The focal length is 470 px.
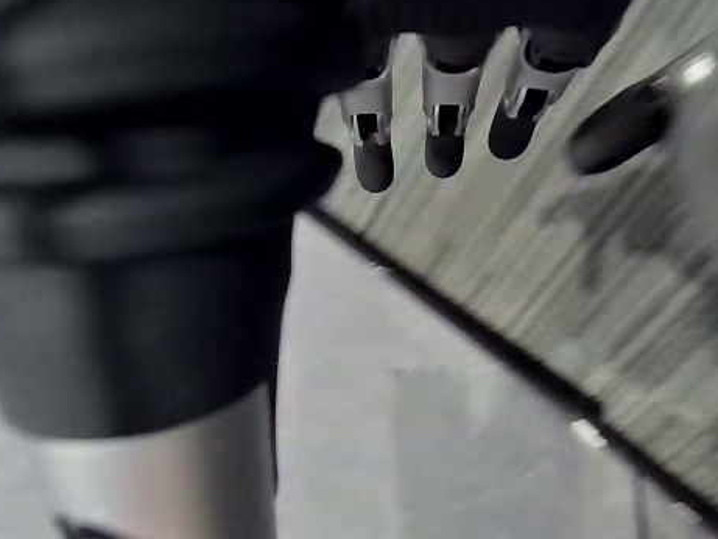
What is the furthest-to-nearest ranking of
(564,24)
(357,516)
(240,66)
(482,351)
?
(482,351), (357,516), (564,24), (240,66)

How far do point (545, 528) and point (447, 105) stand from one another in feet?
1.22

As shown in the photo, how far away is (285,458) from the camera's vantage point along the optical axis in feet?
1.11

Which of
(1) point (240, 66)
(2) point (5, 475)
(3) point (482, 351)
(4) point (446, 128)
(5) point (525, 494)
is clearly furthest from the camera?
(3) point (482, 351)

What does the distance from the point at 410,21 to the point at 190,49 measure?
3.3cm

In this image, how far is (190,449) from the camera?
6.2 cm

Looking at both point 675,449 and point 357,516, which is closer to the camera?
point 357,516

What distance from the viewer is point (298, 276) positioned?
1.731 ft

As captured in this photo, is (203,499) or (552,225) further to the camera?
(552,225)

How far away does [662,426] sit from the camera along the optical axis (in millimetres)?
589

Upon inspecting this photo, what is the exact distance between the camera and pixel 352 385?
425 millimetres

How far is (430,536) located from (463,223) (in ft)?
1.41

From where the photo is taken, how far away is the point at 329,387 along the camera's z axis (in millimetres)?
412

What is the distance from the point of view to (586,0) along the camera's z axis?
71 mm

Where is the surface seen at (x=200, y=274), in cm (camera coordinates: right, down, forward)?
(-1.8, 0.1, 5.5)

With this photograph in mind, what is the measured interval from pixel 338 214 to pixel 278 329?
0.67 m

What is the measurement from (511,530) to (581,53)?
0.37 m

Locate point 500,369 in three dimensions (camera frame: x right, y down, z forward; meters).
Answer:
(0.168, 0.119, 0.554)

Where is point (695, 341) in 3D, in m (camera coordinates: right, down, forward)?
(0.416, 0.089, 0.563)

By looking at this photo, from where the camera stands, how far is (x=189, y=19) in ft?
0.14

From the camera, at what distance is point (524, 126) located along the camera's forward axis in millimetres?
155

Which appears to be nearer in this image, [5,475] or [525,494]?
[5,475]

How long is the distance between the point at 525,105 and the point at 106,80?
130 mm
